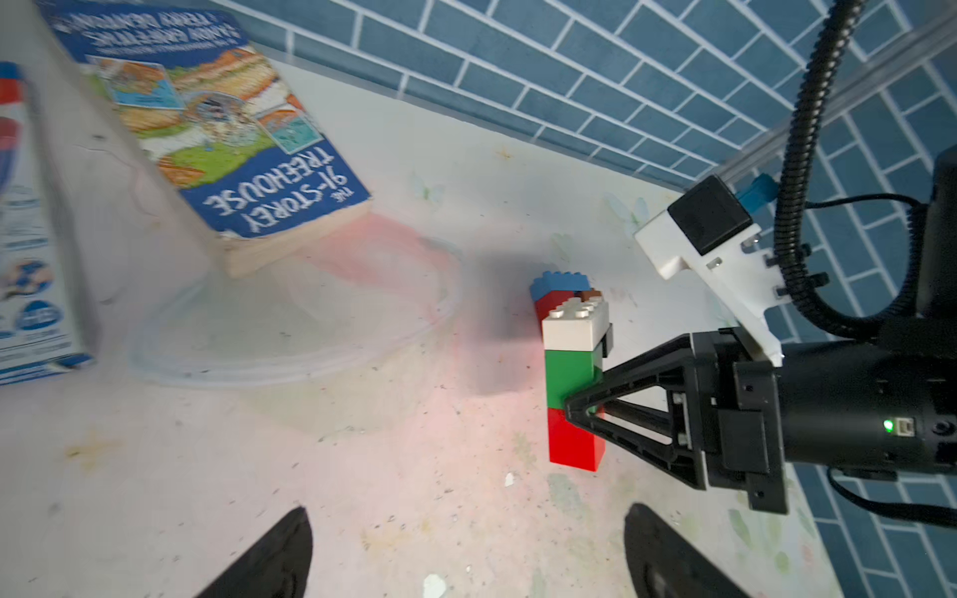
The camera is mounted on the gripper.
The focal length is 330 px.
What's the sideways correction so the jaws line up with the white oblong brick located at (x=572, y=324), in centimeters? Right 6.8 cm
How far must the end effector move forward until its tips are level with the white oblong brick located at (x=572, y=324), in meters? 0.129 m
